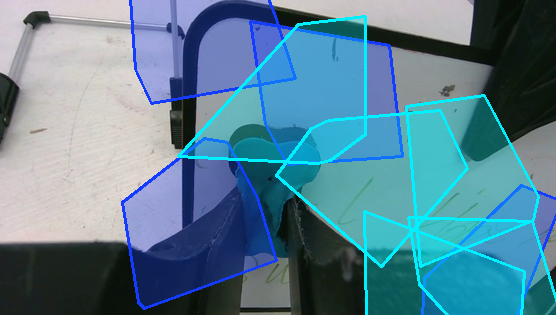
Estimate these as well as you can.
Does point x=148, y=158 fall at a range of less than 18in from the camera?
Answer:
Yes
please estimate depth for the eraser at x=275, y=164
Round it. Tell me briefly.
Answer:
That's 5in.
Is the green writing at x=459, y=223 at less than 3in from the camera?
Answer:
No
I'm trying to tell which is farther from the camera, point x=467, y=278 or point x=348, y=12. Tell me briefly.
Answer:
I think point x=348, y=12.
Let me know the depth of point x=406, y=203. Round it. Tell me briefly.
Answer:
Point x=406, y=203 sits about 7in away.
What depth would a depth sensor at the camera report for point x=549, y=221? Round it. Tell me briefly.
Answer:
7in, roughly.
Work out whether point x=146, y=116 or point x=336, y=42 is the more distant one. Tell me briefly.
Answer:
Point x=146, y=116, I'd say.
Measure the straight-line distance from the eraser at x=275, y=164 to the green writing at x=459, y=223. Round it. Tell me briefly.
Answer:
Estimated: 6in.
